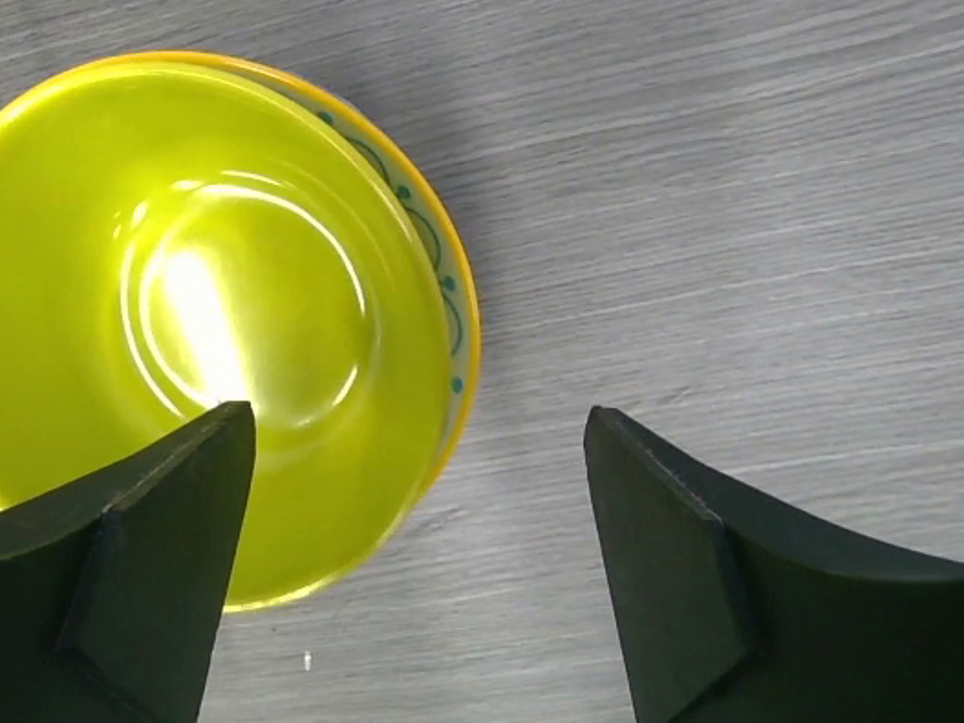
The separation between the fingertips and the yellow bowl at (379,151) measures 5.5 centimeters.
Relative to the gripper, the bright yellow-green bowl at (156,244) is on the left.
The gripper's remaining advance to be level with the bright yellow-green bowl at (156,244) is 5.1 centimeters.
